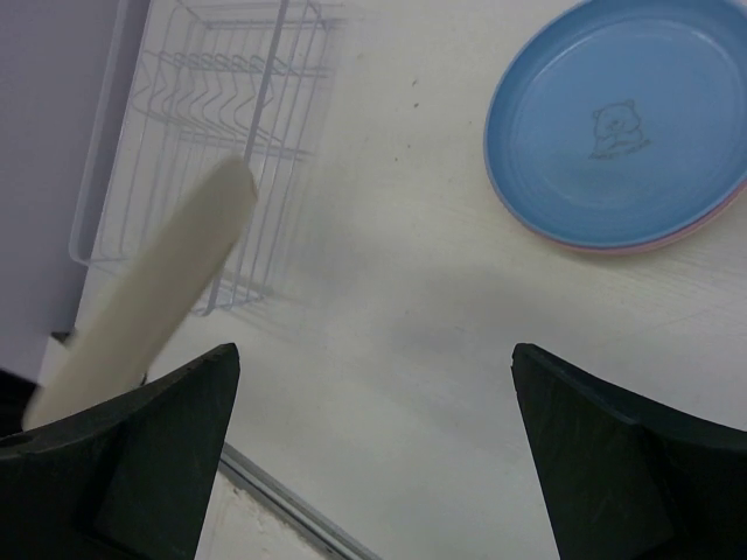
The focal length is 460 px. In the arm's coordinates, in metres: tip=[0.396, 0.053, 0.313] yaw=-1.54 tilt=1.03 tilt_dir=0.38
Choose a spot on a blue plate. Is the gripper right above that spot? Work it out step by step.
Blue plate: pixel (615, 127)
Where the gripper would land: (548, 334)
Offset right in the image ≈ 0.068 m
Offset up in the image ≈ 0.167 m
Image right, in the arm's axes = (cos(yaw), sin(yaw)) = (cos(-1.54), sin(-1.54)) = (0.031, -1.000)
Image up, in the arm's axes = (-sin(yaw), cos(yaw)) = (1.000, 0.031)
Move = offset right × image right + offset up × image up = 0.068 × (0.031, -1.000) + 0.167 × (1.000, 0.031) = (0.169, -0.063) m
Goal = tip + move = (0.396, 0.053) + (0.169, -0.063) = (0.565, -0.010) m
Length of the move = √(0.169² + (-0.063)²) = 0.180 m
Lined up (within 0.02 m)? 0.180 ≥ 0.02, so no
